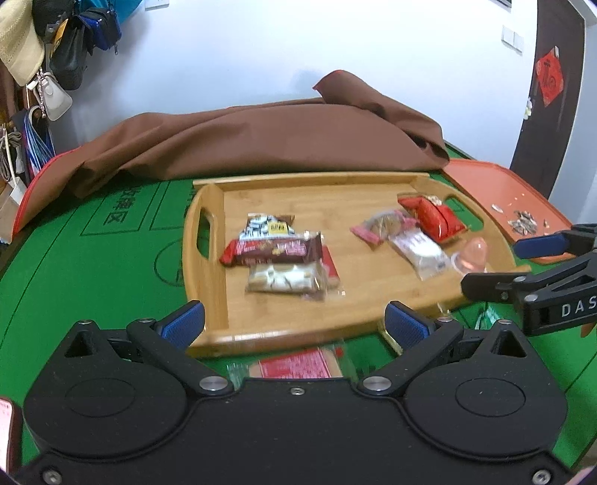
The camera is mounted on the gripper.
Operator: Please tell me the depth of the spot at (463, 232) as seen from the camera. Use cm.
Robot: Approx. 31.8 cm.
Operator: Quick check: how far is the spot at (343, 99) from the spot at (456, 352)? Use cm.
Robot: Approx. 69.4 cm.
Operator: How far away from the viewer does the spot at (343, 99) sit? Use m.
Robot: Approx. 0.648 m.
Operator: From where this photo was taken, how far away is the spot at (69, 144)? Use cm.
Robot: Approx. 76.7 cm.
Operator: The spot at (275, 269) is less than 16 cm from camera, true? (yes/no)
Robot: No.
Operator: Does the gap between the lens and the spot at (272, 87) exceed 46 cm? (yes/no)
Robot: Yes.
